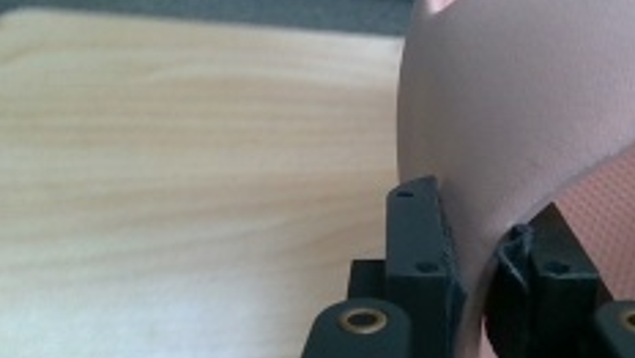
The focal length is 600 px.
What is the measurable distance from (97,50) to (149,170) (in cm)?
7.0

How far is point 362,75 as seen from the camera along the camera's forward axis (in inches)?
13.33

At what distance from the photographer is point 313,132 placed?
317 millimetres

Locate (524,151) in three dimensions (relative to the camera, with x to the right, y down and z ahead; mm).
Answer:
(31, -4, 87)

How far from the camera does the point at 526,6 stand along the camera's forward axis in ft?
0.320

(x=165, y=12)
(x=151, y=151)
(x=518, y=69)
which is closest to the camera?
(x=518, y=69)

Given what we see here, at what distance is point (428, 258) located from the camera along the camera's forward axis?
8.2 cm

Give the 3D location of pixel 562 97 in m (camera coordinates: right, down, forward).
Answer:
(0.036, -0.012, 0.085)

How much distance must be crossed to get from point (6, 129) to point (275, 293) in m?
0.141

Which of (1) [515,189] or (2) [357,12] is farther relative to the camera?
(2) [357,12]

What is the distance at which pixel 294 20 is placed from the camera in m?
1.182

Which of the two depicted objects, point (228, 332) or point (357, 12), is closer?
point (228, 332)

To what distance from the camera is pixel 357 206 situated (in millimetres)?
303

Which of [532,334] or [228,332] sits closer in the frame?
[532,334]

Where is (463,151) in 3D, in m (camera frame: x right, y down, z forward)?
(0.025, -0.005, 0.098)

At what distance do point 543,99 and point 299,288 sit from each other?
207 millimetres

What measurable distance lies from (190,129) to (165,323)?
96mm

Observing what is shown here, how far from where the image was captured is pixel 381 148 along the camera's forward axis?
31.9 centimetres

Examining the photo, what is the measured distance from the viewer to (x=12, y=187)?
279 millimetres

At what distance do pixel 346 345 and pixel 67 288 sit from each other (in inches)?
8.81

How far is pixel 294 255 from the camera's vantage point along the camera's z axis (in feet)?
0.938

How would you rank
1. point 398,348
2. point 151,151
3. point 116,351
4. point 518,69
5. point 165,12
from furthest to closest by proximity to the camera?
point 165,12 > point 151,151 > point 116,351 > point 518,69 > point 398,348

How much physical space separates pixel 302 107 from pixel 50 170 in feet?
0.399
